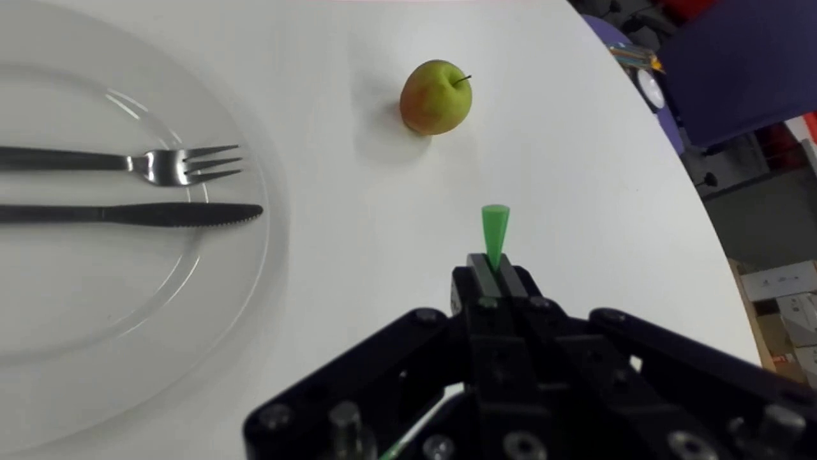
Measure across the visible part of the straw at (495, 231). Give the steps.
Physical span ≈ 2.3 cm
Opposite edges: (495, 204), (495, 269)
Span in the image = 269 - 204 = 65 px
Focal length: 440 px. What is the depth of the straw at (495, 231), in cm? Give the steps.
Depth = focal length × physical span / span in the image = 440 × 2.3 / 65 = 15.6 cm
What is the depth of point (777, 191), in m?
1.954
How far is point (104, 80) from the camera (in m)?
0.282
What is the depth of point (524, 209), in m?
0.512
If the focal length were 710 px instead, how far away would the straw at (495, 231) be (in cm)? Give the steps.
Depth = focal length × physical span / span in the image = 710 × 2.3 / 65 = 25.1 cm
